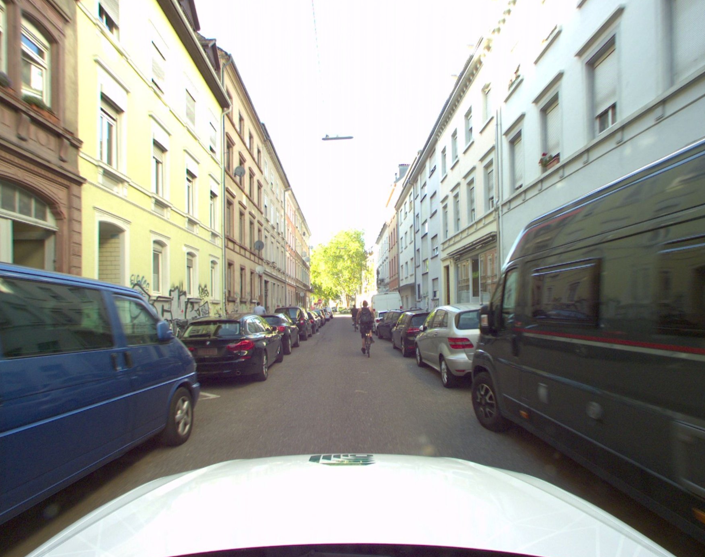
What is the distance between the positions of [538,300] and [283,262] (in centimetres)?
3748

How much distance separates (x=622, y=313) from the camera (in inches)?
98.0

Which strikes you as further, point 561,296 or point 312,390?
point 312,390

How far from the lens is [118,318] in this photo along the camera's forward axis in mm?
3461

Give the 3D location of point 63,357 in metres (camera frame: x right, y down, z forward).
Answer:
(-2.05, 0.56, 2.65)

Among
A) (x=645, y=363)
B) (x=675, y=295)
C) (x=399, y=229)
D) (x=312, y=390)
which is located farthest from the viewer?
(x=399, y=229)

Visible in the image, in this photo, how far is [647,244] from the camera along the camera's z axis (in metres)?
2.34

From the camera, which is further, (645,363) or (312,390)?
(312,390)

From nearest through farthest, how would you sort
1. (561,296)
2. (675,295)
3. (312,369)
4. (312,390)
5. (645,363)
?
(675,295) → (645,363) → (561,296) → (312,390) → (312,369)

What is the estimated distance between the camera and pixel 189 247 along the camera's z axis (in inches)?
606

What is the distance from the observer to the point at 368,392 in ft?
22.6

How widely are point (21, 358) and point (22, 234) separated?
812 centimetres

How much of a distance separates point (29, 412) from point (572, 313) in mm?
3908

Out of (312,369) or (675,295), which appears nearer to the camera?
(675,295)

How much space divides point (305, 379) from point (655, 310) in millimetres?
6960

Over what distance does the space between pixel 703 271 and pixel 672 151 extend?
0.72 meters

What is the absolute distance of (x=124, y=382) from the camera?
3338 millimetres

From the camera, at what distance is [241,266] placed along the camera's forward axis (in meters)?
23.2

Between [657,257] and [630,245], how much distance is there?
222 mm

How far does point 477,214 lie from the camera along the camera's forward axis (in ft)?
56.8

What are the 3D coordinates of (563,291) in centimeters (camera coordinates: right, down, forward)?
(171, 11, 328)

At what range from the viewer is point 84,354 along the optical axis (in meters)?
2.90

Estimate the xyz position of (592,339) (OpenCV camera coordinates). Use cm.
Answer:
(165, 42, 276)
